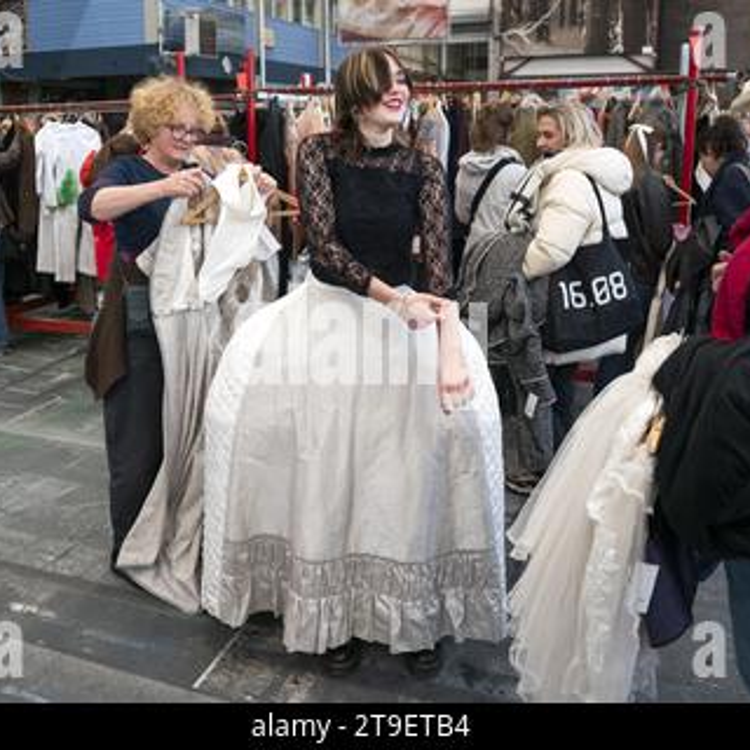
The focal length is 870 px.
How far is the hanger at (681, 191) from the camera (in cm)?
413.3
